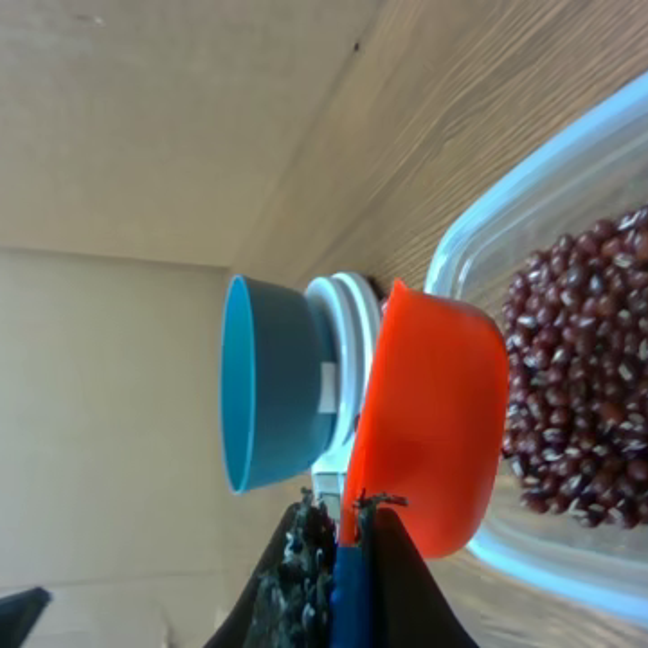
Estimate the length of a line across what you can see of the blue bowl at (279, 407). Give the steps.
Real span ~ 14.0 cm
Edges: (278, 287), (278, 481)
Apparent span = 481 - 287 = 194 px
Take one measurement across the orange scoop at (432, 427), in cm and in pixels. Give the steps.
Real span ~ 3.1 cm
Edges: (361, 411), (498, 443)
Apparent span = sqrt((498 - 361)**2 + (443 - 411)**2) = 141 px
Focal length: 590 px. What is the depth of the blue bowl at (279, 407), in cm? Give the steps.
Depth = focal length * real span / apparent span = 590 * 14.0 / 194 = 42.6 cm
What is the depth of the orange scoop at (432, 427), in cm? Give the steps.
Depth = focal length * real span / apparent span = 590 * 3.1 / 141 = 13.0 cm
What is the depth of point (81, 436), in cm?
113.5
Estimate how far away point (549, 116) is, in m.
0.273
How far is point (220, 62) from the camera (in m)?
0.547
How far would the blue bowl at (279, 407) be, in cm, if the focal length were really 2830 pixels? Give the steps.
Depth = focal length * real span / apparent span = 2830 * 14.0 / 194 = 204.2 cm
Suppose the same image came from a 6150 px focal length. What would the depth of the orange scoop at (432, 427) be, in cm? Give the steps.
Depth = focal length * real span / apparent span = 6150 * 3.1 / 141 = 135.2 cm
